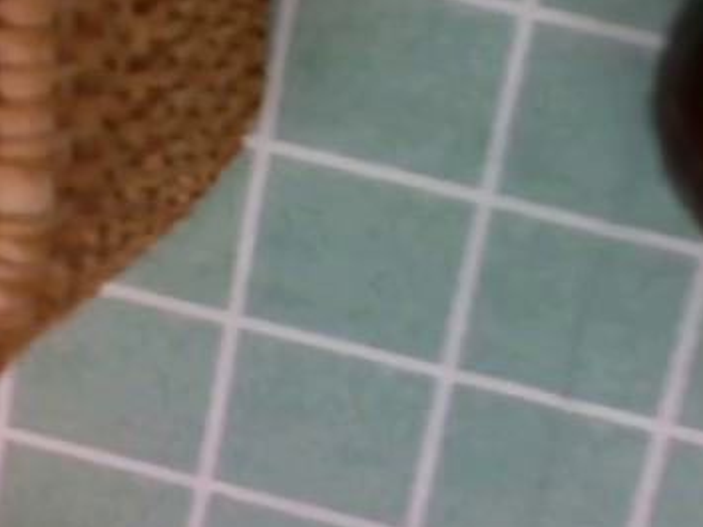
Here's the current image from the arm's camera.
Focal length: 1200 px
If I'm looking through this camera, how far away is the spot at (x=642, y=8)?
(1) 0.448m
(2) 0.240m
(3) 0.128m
2
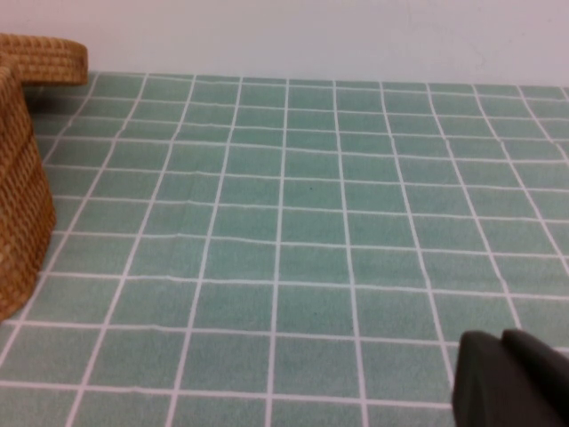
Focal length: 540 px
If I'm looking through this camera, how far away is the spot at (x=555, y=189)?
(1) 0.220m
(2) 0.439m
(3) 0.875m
2
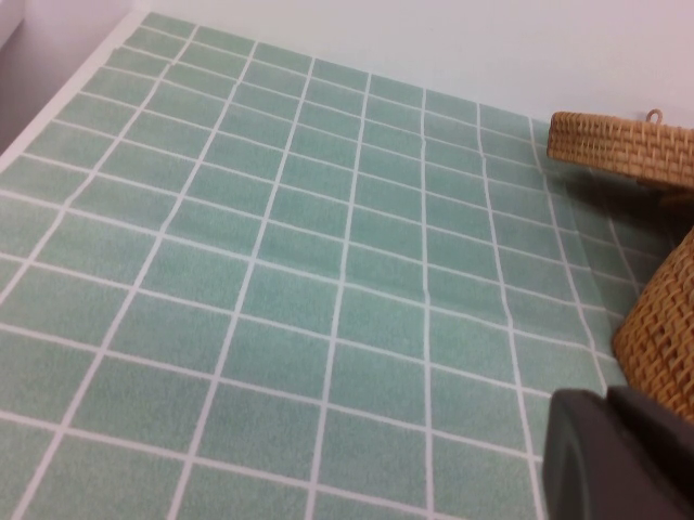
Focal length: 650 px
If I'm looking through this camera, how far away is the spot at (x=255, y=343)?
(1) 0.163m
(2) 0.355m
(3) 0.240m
2
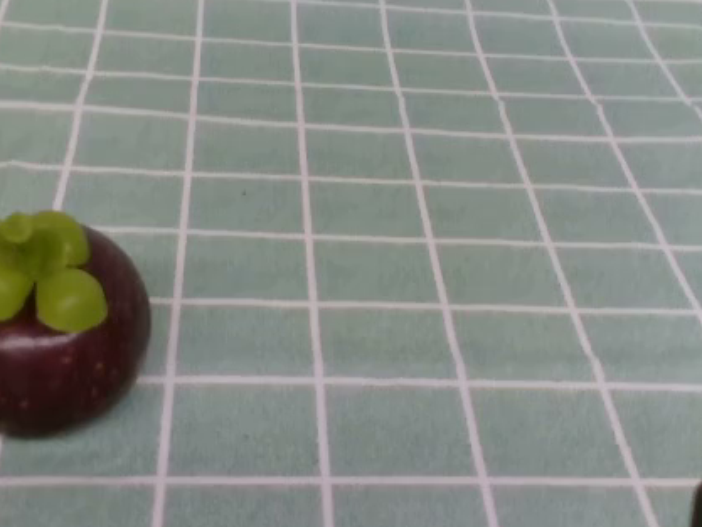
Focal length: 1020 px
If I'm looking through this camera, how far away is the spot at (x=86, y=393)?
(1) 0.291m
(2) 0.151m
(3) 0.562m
1
